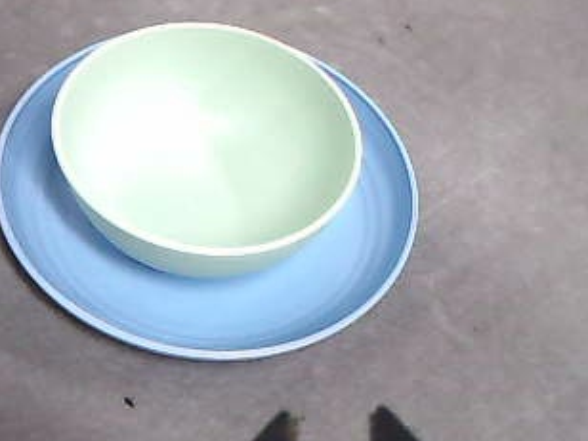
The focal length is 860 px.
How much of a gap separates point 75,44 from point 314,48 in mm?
137

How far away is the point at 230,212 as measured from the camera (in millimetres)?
429

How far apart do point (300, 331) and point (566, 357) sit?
13.4cm

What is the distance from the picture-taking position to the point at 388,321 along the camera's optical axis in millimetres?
415

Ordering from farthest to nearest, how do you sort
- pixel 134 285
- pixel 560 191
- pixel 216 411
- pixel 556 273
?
pixel 560 191 → pixel 556 273 → pixel 134 285 → pixel 216 411

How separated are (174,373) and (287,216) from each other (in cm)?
9.4

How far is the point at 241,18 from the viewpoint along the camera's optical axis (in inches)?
20.67

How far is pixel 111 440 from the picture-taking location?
0.358 m

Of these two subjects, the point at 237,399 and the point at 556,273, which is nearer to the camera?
the point at 237,399

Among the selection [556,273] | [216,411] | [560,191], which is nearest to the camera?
[216,411]

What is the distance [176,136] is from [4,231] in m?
0.102

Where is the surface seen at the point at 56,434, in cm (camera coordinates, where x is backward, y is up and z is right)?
(-35.6, -8.7, -9.6)

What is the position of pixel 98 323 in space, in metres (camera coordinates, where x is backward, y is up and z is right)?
(-0.374, -0.044, -0.083)

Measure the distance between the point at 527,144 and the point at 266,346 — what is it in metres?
0.216

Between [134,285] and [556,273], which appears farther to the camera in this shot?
[556,273]

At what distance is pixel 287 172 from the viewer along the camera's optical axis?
440mm

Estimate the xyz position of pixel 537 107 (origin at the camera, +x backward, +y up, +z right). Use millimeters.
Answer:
(-523, 69, 149)

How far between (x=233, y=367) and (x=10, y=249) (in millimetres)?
116

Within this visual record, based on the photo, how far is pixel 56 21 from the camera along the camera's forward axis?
49.5cm

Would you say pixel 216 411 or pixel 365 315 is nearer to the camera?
pixel 216 411

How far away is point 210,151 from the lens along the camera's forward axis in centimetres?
44.8

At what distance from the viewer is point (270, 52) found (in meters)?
0.443

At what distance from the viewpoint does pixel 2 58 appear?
473 millimetres
